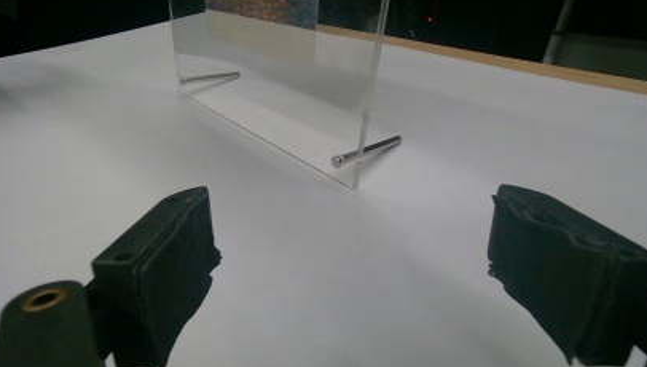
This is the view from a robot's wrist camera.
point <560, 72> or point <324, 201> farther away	point <560, 72>
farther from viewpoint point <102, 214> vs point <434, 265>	point <102, 214>
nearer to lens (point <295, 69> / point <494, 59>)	point <295, 69>
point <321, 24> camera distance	21.1 centimeters
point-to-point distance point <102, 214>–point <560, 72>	48.7 centimeters
